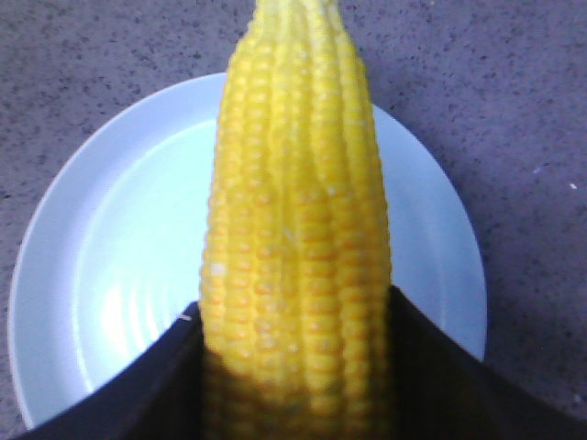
Looking at this photo, what's the depth of pixel (x=179, y=261)? Roughly is fine. Tell me briefly. Answer: Looking through the camera, pixel (x=179, y=261) is about 20 cm away.
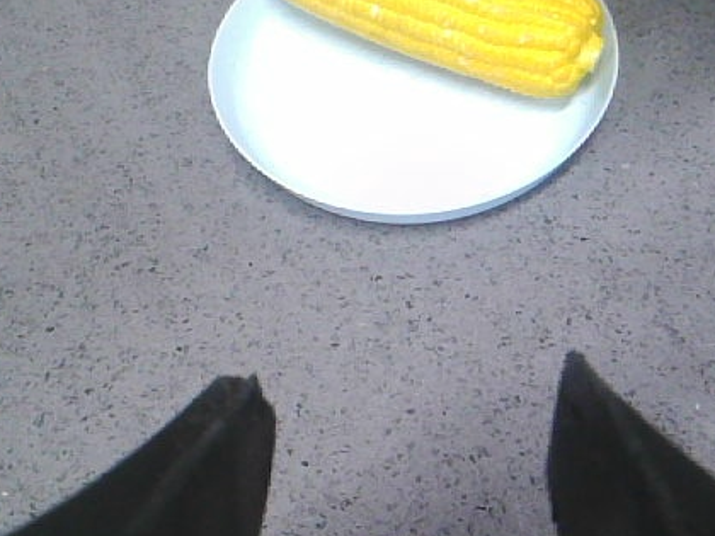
Looking at this photo, what's the depth of pixel (x=589, y=142)? Roughly is fine. Tell me briefly. Answer: Looking through the camera, pixel (x=589, y=142) is about 36 cm away.
